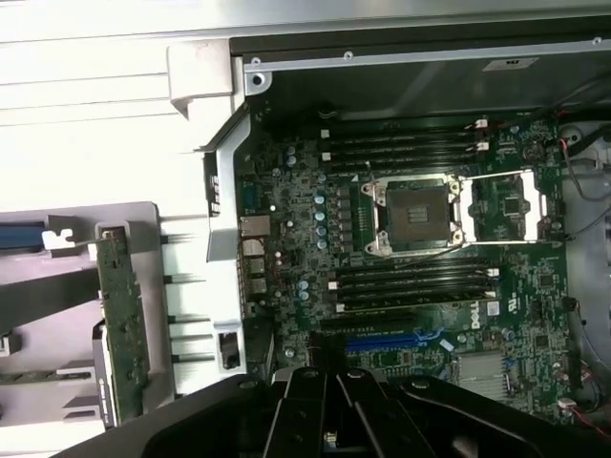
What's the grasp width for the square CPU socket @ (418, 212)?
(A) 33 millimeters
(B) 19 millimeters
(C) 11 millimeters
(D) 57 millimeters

D

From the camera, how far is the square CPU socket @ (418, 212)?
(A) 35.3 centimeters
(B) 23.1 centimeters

A

